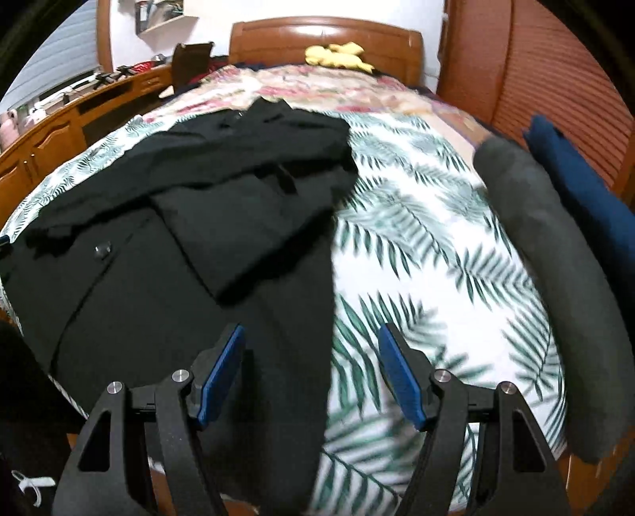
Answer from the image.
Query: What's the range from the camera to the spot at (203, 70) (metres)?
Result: 1.052 m.
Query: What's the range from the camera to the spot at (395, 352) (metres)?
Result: 0.089 m.
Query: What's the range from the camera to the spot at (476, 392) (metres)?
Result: 0.065 m.
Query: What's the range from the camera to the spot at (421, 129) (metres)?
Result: 0.435 m.
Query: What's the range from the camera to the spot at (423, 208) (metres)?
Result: 0.246 m.
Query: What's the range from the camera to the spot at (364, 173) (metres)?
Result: 0.301 m.
